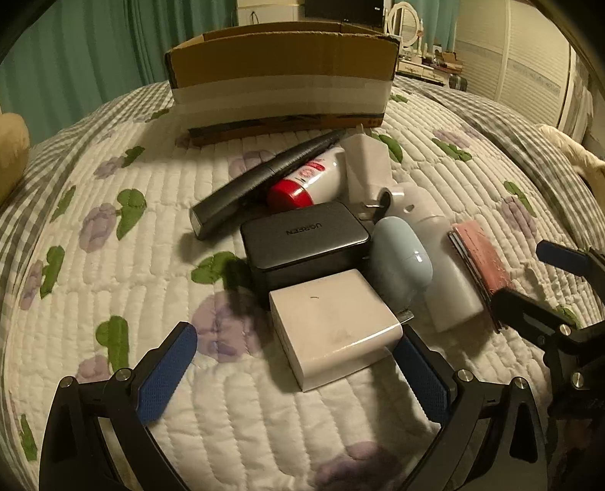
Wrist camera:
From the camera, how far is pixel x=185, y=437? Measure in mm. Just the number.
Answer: 67
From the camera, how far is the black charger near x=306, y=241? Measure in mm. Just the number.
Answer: 120
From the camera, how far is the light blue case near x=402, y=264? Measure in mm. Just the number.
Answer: 106
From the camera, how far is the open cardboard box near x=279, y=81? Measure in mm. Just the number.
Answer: 171
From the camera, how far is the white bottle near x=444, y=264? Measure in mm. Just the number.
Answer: 115
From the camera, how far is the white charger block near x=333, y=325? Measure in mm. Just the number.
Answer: 96
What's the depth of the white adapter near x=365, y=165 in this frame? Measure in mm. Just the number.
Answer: 161
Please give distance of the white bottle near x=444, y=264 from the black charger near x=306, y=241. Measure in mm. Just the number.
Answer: 79
